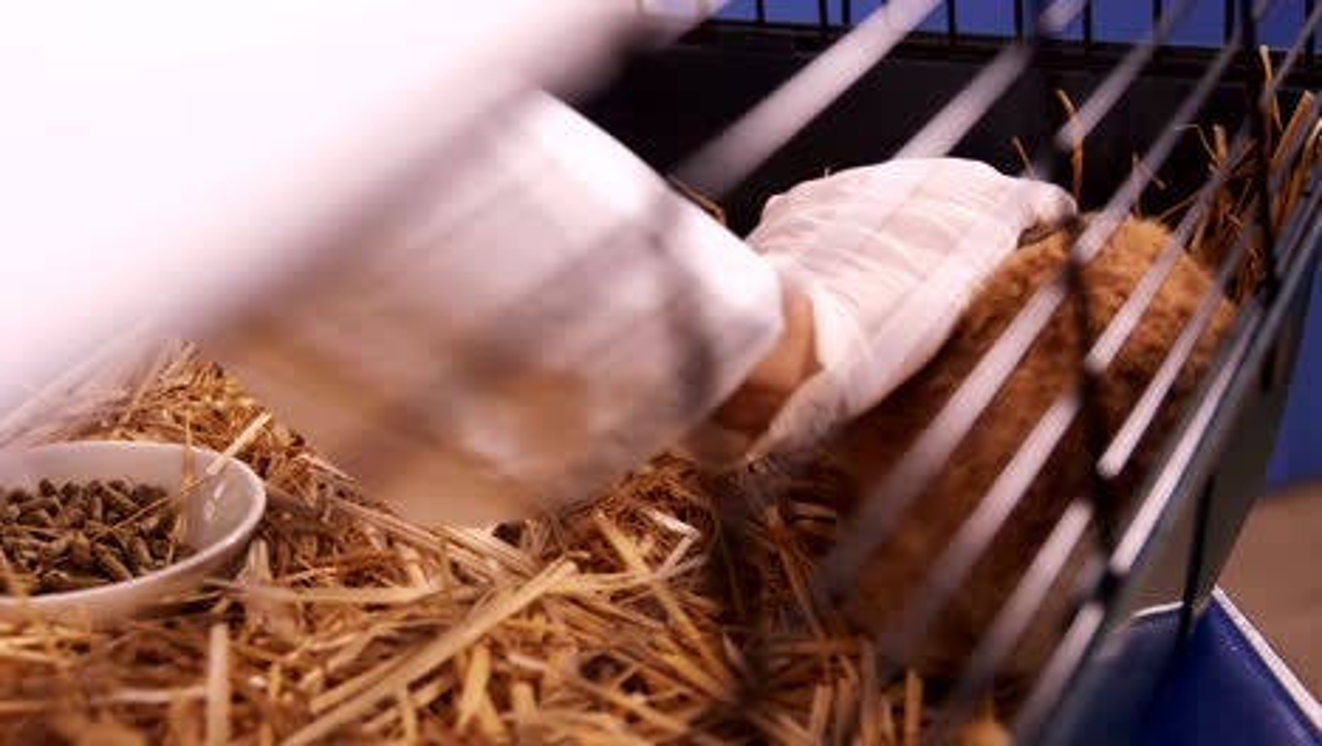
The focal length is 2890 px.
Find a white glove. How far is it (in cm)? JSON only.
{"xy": [888, 272], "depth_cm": 99.8}
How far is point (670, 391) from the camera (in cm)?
85.5
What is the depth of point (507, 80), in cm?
78.8
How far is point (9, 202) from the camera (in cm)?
70.3
